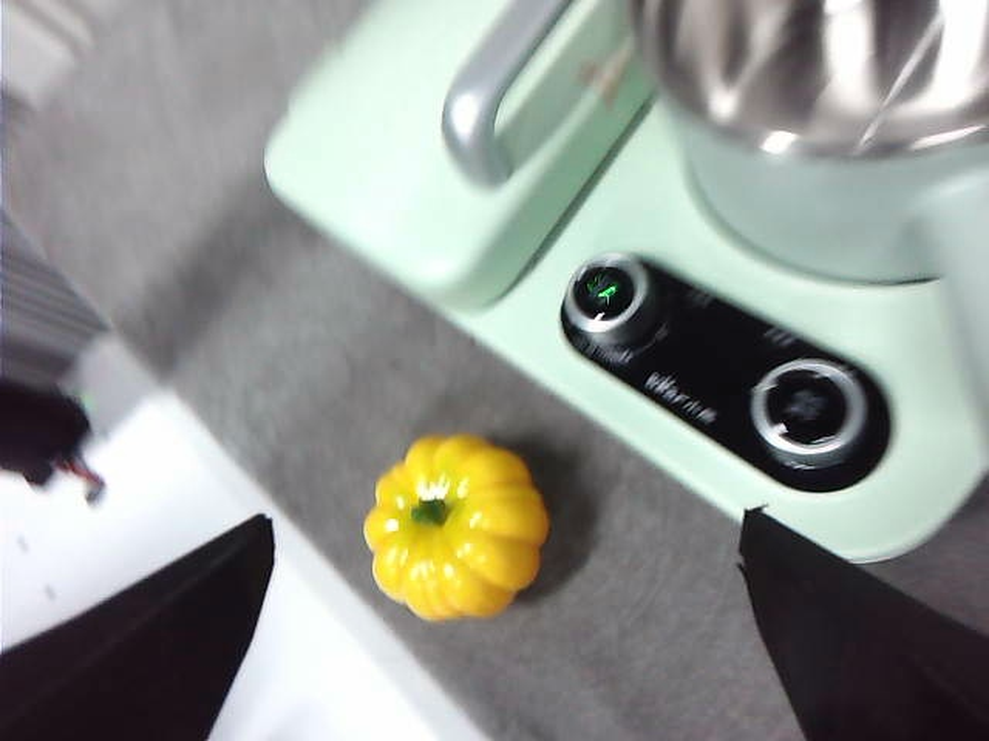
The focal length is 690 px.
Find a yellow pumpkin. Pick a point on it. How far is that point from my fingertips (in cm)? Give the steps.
Where the fingertips would meet: at (512, 535), depth ≈ 12.3 cm
Yellow pumpkin: at (458, 524), depth ≈ 29.3 cm
Ahead = object depth − fingertip depth = 29.3 − 12.3 = 17.0 cm
Right of the fingertips ≈ -2.2 cm
Down from the fingertips ≈ 3.6 cm
Total distance = √(ahead² + right² + down²) = √(17.0² + (-2.2)² + 3.6²) = 17.5 cm
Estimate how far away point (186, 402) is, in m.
0.463
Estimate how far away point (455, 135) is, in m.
0.277
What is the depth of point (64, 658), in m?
0.077
